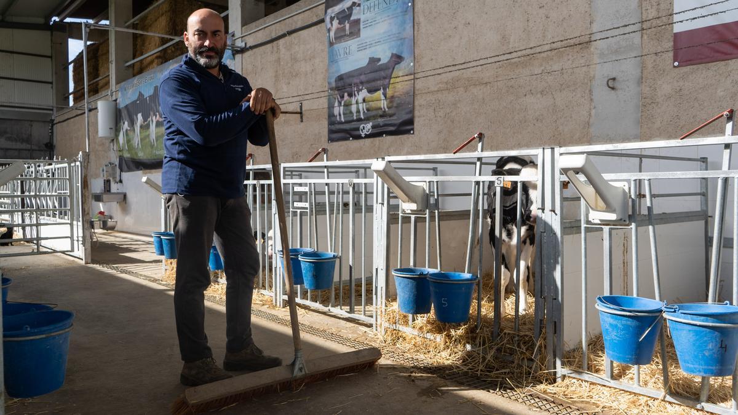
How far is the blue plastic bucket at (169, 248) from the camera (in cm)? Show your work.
Endpoints: (168, 233), (172, 259)
Physical size ~ 27.1 cm
Size in pixels = sqrt((172 - 168)**2 + (259 - 233)**2) = 26 px
Focal length ~ 550 px
Distance = focal length * physical size / size in pixels = 550 * 27.1 / 26 = 573.3 cm
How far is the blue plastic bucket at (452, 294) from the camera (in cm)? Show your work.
Endpoints: (452, 271), (452, 323)
Physical size ~ 29.0 cm
Size in pixels = 323 - 271 = 52 px
Distance = focal length * physical size / size in pixels = 550 * 29.0 / 52 = 306.7 cm
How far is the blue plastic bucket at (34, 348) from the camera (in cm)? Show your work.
Endpoints: (39, 310), (39, 396)
Physical size ~ 33.2 cm
Size in pixels = 396 - 310 = 86 px
Distance = focal length * physical size / size in pixels = 550 * 33.2 / 86 = 212.3 cm
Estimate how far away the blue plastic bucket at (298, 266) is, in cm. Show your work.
Endpoints: (296, 247), (296, 285)
Physical size ~ 28.4 cm
Size in pixels = 285 - 247 = 38 px
Distance = focal length * physical size / size in pixels = 550 * 28.4 / 38 = 411.1 cm
